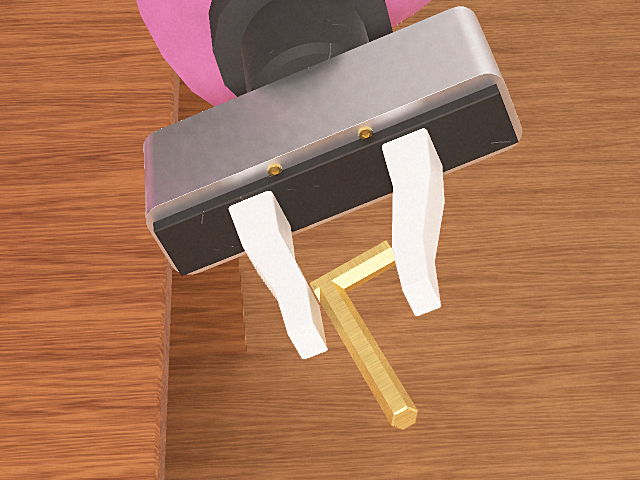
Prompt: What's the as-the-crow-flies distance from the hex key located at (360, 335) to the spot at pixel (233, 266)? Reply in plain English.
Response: 1.117 metres

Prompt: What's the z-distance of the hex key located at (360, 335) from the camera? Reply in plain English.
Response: Maybe 0.414 metres.

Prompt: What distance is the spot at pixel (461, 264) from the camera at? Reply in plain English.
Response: Looks like 1.726 metres.

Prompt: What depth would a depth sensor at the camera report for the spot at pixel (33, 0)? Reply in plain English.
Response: I'd say 0.923 metres.

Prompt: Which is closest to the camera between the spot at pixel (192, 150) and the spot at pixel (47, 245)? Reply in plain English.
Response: It's the spot at pixel (192, 150).

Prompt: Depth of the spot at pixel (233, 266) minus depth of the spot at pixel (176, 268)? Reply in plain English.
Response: Around 1.025 metres deeper.

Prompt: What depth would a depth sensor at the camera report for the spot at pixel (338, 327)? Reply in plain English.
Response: Estimated at 0.424 metres.

